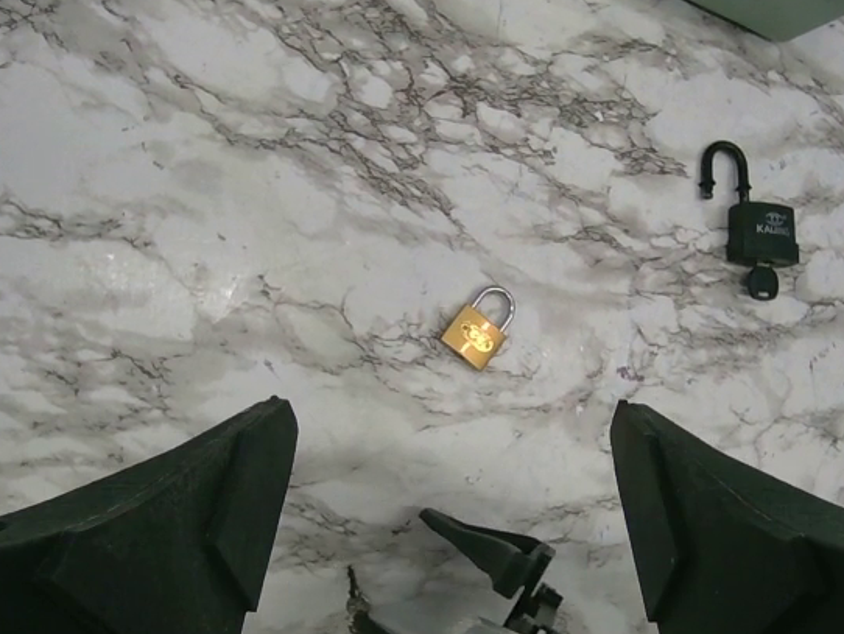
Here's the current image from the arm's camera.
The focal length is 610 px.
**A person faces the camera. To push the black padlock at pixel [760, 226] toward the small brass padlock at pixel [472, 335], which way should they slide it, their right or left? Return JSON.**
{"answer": "right"}

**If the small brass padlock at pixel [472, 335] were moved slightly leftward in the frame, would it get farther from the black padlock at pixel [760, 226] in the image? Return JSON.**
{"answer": "yes"}

